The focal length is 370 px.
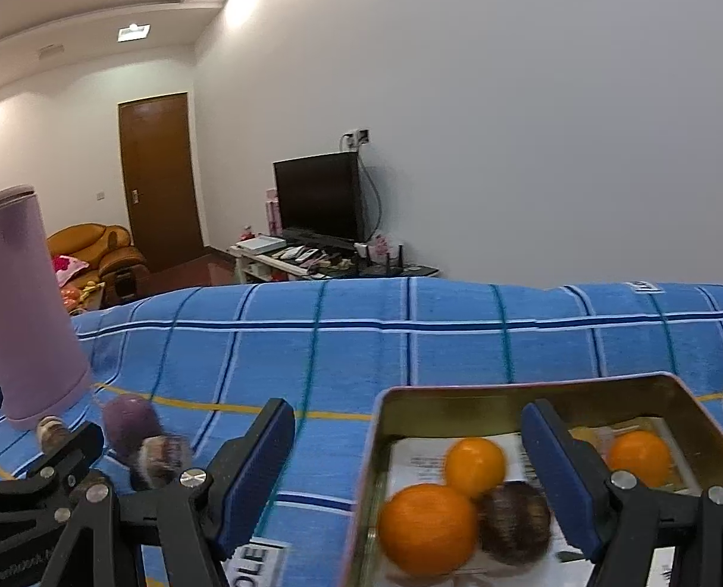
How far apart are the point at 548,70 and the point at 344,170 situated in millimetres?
1039

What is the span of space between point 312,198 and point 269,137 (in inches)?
35.09

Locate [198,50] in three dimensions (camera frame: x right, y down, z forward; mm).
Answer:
(-2052, -2899, 3357)

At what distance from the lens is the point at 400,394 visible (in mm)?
210

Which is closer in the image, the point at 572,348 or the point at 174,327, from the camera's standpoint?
the point at 572,348

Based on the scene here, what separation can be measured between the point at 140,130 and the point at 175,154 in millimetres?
575

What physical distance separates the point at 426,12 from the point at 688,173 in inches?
47.88

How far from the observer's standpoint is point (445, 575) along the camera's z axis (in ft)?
0.43

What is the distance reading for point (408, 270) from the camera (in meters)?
1.61

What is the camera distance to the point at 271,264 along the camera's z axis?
199.5 cm

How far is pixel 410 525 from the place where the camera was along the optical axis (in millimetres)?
133

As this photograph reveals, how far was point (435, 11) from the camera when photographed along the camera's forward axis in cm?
117.6

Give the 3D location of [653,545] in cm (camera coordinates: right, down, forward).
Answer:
(5.5, 4.9, 4.0)

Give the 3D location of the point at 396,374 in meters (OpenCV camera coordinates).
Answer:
(0.026, 0.063, 0.276)

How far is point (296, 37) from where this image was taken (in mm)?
1926

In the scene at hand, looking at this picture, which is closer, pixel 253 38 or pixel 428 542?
pixel 428 542

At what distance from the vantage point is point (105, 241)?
299.9 cm

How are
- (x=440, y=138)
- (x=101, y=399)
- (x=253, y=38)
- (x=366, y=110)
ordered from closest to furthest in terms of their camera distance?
(x=101, y=399), (x=440, y=138), (x=366, y=110), (x=253, y=38)

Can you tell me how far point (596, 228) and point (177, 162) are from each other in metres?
4.34

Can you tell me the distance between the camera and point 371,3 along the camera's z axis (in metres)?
1.41

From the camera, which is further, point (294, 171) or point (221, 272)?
point (221, 272)

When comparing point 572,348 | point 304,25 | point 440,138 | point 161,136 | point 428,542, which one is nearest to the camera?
point 428,542
